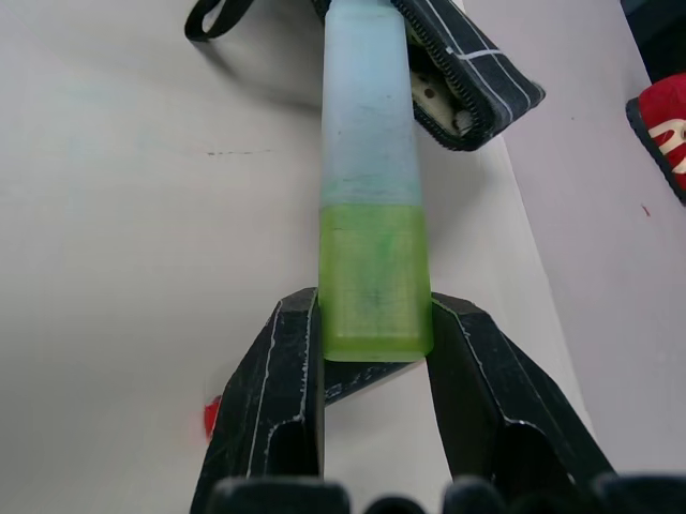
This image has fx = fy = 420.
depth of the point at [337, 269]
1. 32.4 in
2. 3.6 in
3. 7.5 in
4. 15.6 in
2. 3.6 in
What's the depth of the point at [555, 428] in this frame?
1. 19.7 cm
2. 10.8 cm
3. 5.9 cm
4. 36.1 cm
3. 5.9 cm
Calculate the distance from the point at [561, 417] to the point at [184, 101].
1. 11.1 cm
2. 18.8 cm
2. 18.8 cm
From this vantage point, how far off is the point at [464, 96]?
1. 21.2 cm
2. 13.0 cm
2. 13.0 cm
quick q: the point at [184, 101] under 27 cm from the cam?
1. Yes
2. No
1. Yes
